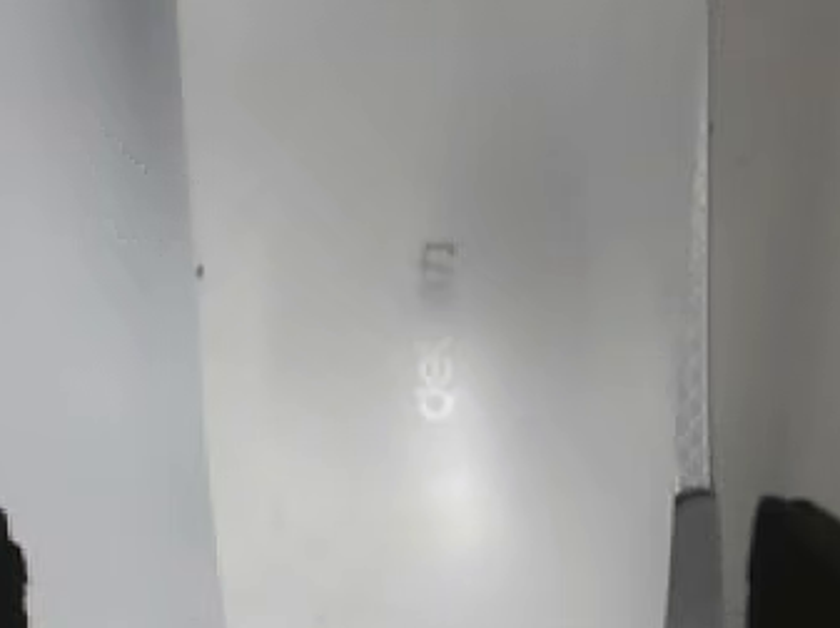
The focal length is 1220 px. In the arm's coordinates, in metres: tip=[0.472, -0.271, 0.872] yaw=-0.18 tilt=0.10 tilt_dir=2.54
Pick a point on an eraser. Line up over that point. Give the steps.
Eraser: at (452, 252)
Where the gripper would land: (404, 399)
Offset right in the picture ≈ 0.005 m
Offset up in the picture ≈ 0.020 m
Picture right, in the arm's axes = (cos(yaw), sin(yaw)) = (cos(-0.18), sin(-0.18)) = (0.984, -0.179)
Picture up, in the arm's axes = (-sin(yaw), cos(yaw)) = (0.179, 0.984)
Move = offset right × picture right + offset up × picture up = 0.005 × (0.984, -0.179) + 0.020 × (0.179, 0.984) = (0.009, 0.019) m
New position = tip + move = (0.472, -0.271) + (0.009, 0.019) = (0.481, -0.252) m
Distance to move = √(0.009² + 0.019²) = 0.021 m
Lined up already (within 0.02 m)? 0.021 ≥ 0.02, so no
